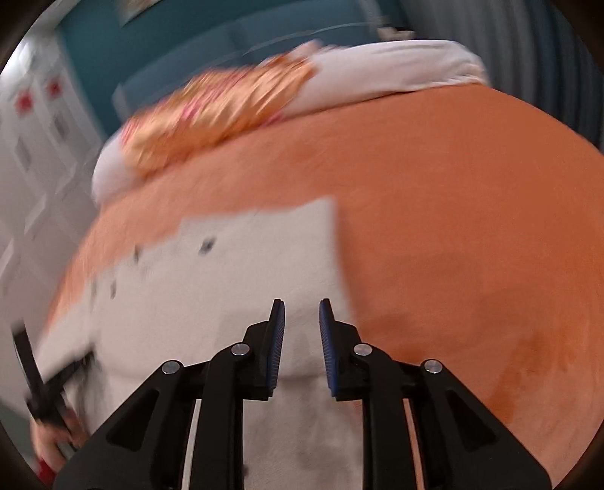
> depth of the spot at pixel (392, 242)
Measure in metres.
0.213 m.
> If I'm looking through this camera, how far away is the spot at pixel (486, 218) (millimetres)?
191 mm.
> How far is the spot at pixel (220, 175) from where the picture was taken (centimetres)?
46.4 cm.
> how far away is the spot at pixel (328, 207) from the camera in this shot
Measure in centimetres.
26.0 cm.
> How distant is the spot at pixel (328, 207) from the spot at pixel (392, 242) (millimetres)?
85 mm.
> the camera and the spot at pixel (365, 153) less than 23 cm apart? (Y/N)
N.
